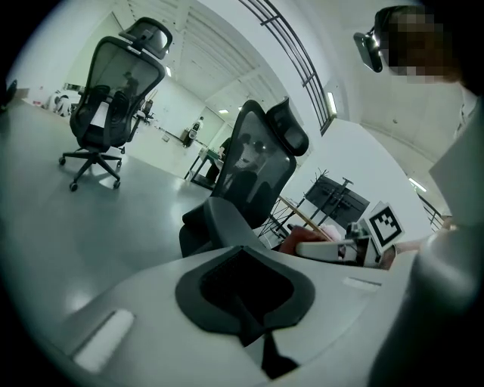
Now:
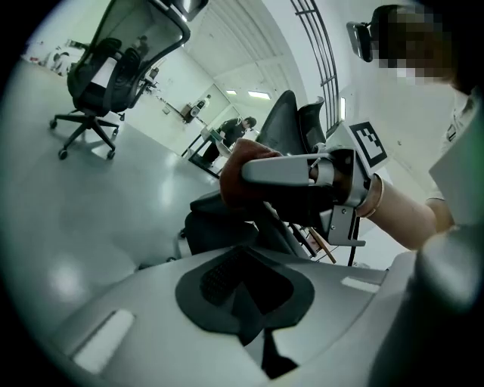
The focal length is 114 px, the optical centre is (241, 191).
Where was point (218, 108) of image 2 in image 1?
[214, 128]
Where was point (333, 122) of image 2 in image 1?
[325, 118]
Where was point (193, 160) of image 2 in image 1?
[195, 181]
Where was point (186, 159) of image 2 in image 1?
[188, 181]
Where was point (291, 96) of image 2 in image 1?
[254, 103]
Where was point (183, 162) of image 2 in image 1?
[186, 184]
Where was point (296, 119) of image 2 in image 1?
[267, 123]
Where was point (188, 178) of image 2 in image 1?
[192, 198]
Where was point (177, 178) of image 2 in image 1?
[180, 199]
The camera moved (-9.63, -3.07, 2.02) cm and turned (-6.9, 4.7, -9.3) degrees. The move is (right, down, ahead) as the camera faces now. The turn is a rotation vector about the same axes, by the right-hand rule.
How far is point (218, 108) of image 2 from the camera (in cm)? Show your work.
Match in image 1: (214, 128)
Lens distortion: too large to triangulate
Estimated depth ~ 533.9 cm
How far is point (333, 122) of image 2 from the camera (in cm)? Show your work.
Match in image 1: (325, 118)
Lens distortion: too large to triangulate
Estimated depth ~ 256.7 cm
